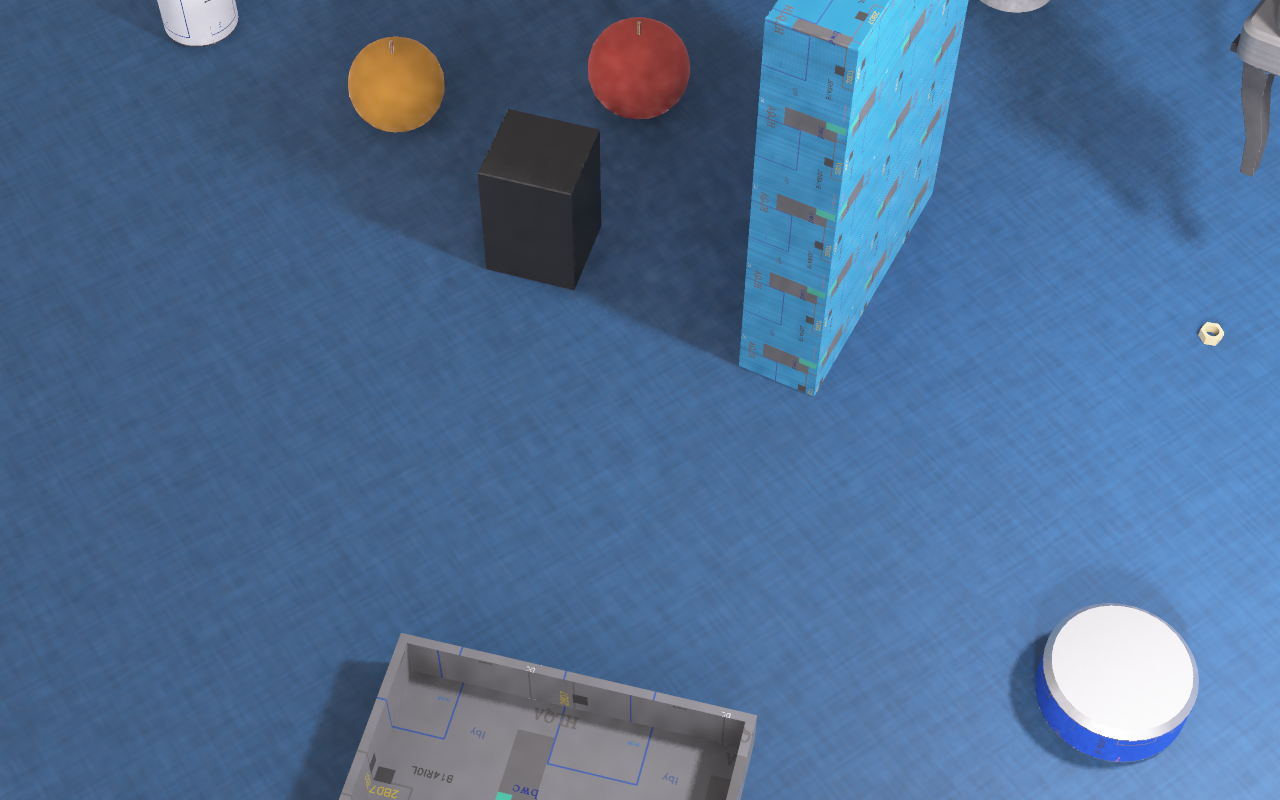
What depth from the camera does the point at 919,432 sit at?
1215mm

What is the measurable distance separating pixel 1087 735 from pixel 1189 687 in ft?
0.205

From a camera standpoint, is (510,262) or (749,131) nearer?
(510,262)

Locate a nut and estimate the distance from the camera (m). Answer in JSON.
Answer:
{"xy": [1212, 329], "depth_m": 1.260}

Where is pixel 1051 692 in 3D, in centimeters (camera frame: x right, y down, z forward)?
(22.5, 16.0, 107.6)

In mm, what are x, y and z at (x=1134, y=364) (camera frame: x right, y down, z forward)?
(313, -22, 1247)

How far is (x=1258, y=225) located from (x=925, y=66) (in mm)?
306

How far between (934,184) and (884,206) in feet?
0.484

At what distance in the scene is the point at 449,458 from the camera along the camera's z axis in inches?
47.35

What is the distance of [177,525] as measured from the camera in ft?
3.850

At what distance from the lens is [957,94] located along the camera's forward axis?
4.546ft

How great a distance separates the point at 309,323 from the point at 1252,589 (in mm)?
602

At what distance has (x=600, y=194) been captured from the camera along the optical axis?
4.218ft

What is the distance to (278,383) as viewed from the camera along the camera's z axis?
4.053 ft

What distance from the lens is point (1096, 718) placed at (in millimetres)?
1063

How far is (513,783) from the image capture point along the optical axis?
107.4 centimetres

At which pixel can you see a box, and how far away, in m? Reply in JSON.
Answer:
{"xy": [839, 168], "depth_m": 1.062}

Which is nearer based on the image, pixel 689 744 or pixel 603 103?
pixel 689 744

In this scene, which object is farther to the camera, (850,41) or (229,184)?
(229,184)
